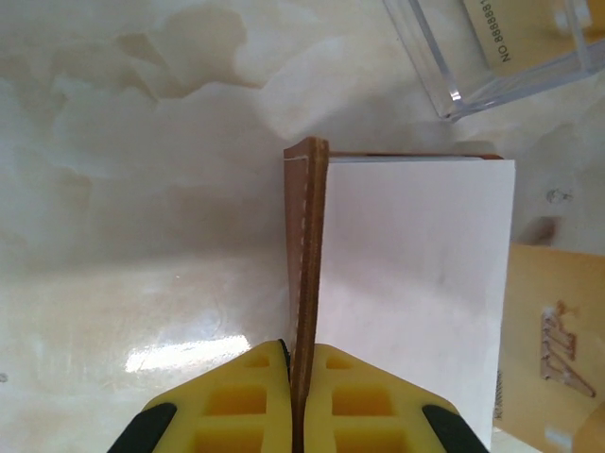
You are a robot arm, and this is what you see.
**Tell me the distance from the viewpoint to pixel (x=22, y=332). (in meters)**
Roughly 0.13 m from the viewpoint.

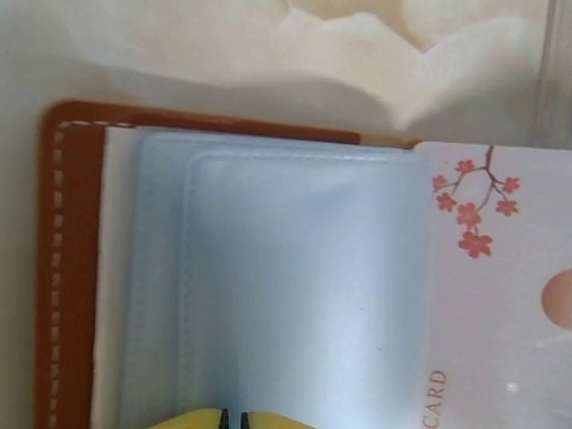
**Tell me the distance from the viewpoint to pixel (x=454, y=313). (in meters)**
Roughly 0.11 m from the viewpoint.

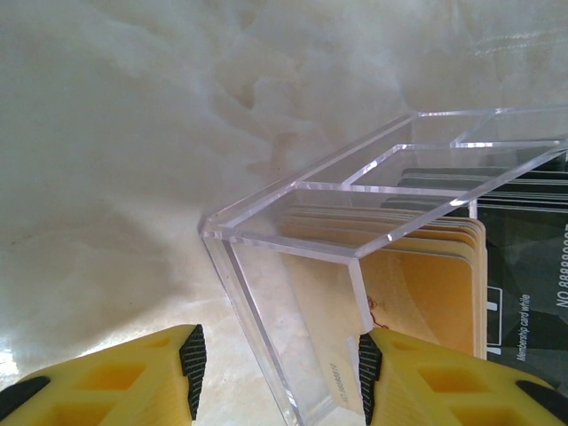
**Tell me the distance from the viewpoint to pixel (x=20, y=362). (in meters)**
Roughly 0.09 m from the viewpoint.

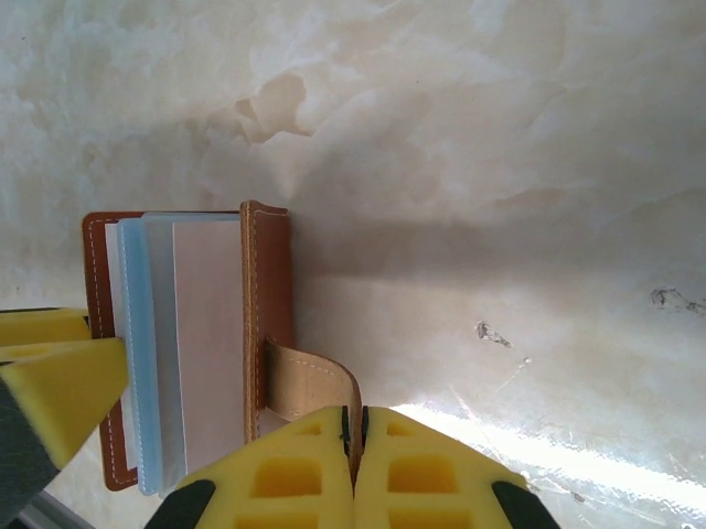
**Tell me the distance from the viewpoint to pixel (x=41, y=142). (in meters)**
Roughly 0.29 m from the viewpoint.

